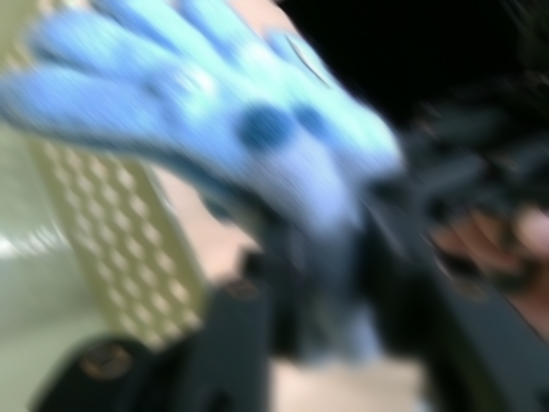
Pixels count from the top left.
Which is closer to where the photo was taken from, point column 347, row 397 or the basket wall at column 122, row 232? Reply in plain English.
Out of point column 347, row 397 and the basket wall at column 122, row 232, closest to the camera is the basket wall at column 122, row 232.
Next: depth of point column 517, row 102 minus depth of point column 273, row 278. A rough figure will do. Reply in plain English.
Seen from the camera, point column 517, row 102 lies further off than point column 273, row 278 by about 0.09 metres.
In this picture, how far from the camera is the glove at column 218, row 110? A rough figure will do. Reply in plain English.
The z-distance from the camera to the glove at column 218, row 110 is 0.08 metres.
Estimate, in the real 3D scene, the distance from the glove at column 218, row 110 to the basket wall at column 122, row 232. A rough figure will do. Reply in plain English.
The actual distance between the glove at column 218, row 110 and the basket wall at column 122, row 232 is close to 0.13 metres.
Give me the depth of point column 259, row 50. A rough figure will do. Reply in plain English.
From where the picture was taken, point column 259, row 50 is about 0.10 metres away.
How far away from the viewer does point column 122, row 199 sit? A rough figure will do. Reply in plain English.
The estimated depth of point column 122, row 199 from the camera is 0.19 metres.
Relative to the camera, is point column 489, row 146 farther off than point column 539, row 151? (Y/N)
Y.
